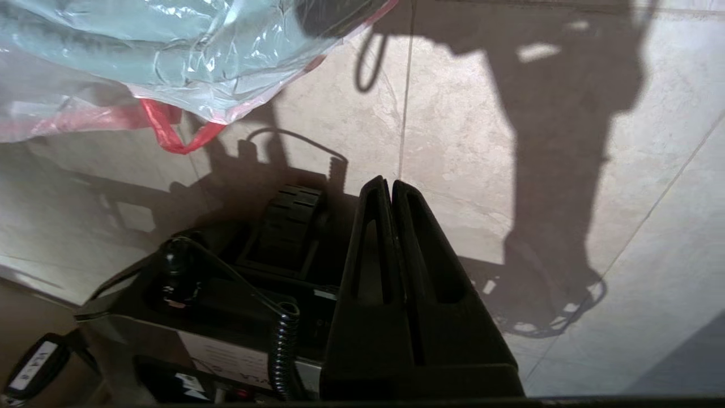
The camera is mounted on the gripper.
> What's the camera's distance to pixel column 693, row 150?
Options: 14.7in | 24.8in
14.7in
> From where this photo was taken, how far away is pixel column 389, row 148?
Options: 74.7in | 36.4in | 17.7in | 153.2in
17.7in
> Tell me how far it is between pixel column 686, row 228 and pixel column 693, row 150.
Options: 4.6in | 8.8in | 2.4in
4.6in
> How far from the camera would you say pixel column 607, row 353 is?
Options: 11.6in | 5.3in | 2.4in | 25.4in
25.4in
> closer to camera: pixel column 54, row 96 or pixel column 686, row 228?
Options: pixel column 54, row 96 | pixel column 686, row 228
pixel column 54, row 96
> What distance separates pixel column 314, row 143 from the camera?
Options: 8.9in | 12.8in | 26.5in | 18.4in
18.4in
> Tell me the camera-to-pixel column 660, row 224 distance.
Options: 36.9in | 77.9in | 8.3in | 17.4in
17.4in
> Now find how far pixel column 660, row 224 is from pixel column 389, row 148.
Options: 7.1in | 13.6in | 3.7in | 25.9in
13.6in
